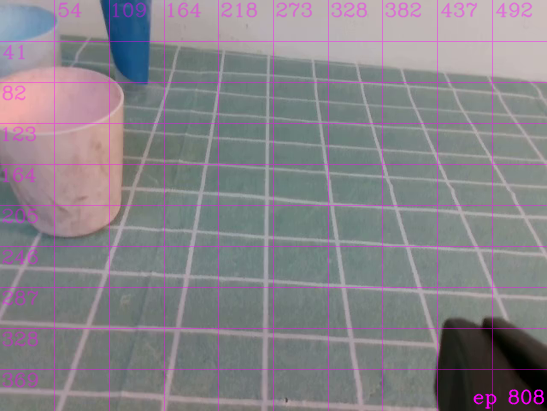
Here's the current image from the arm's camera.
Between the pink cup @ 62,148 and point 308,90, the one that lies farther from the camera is point 308,90.
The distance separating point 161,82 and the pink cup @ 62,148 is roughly 21.8 cm.
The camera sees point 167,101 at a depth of 43.0 cm.
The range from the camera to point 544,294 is 32.0 cm.
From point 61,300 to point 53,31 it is 17.1 cm.
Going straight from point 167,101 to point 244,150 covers 8.5 cm.
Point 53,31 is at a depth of 32.9 cm.
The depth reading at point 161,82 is 45.9 cm.
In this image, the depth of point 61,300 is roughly 28.0 cm.
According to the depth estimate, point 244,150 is 39.9 cm from the camera.
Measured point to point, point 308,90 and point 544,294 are 27.2 cm apart.
